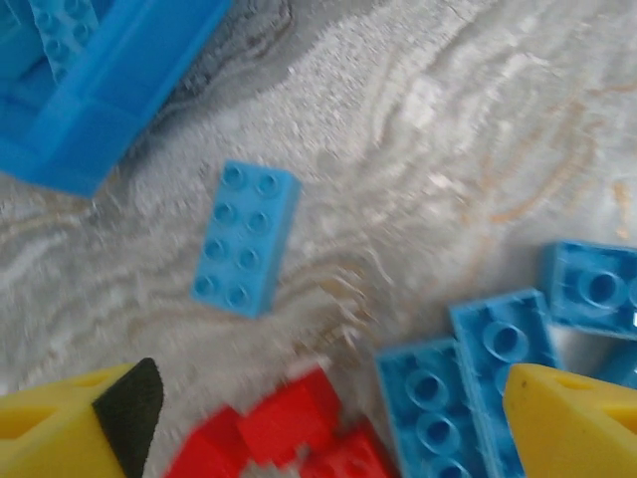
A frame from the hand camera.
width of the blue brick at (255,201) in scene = 0.035 meters
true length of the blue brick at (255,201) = 0.062 meters
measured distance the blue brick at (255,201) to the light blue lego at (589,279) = 0.131 meters
